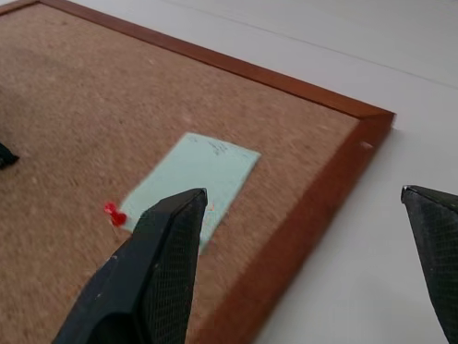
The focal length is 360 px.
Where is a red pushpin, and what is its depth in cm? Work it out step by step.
Position in the image: (118, 217)
Endpoints: (105, 206), (123, 223)
Apparent span = √((123 − 105)² + (223 − 206)²) = 25 px
Actual span ≈ 1.2 cm
Distance = focal length × actual span ÷ apparent span = 360 × 1.2 ÷ 25 = 17.3 cm
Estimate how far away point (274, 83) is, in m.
0.265
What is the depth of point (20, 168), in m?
0.202
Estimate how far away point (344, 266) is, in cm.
16.9
